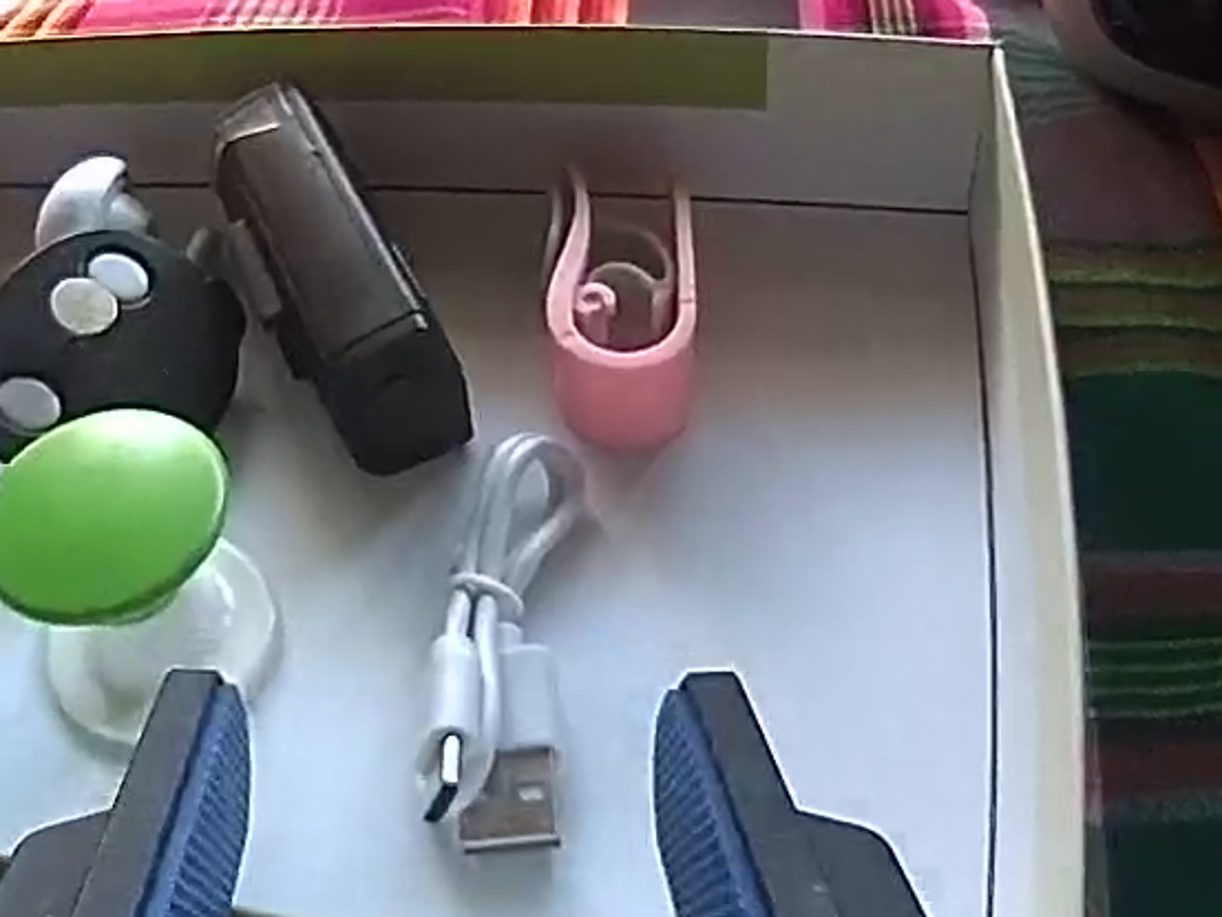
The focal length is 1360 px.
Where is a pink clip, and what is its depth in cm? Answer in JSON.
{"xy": [615, 288], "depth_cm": 20.0}
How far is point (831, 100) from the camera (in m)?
0.21
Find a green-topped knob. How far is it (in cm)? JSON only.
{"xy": [111, 507], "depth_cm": 16.2}
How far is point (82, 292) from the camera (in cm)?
19.7
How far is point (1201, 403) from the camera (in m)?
0.19
